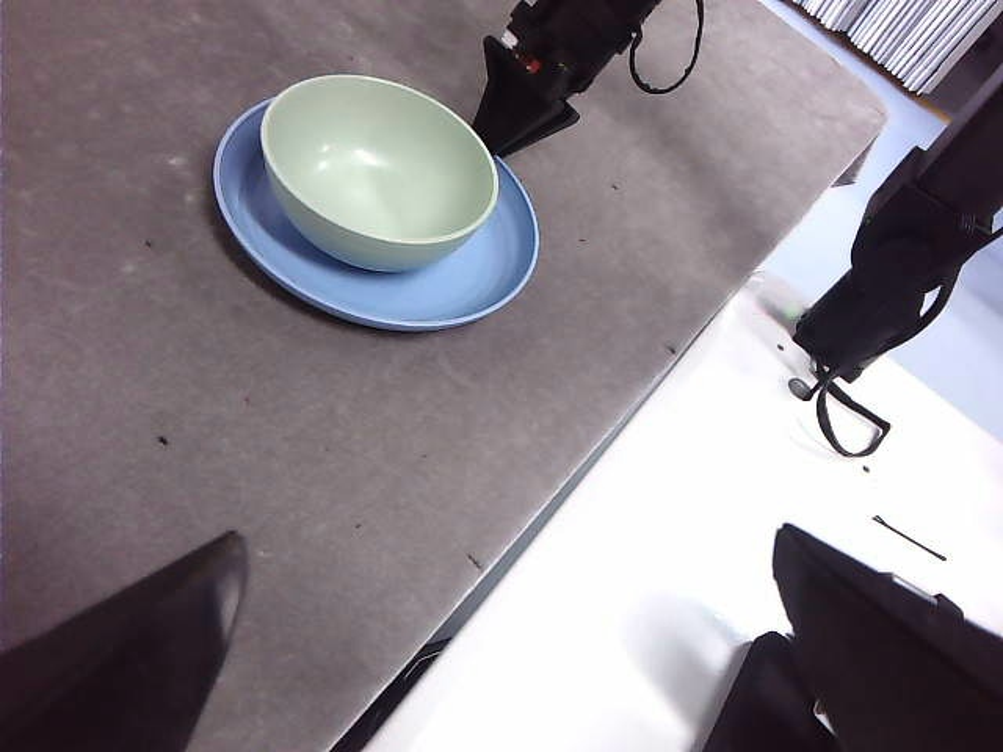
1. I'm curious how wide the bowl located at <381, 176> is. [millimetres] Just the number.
133
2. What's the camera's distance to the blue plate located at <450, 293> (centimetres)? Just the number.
44.8
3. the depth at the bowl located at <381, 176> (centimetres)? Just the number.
47.0
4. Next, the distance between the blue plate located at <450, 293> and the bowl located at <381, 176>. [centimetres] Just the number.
9.5
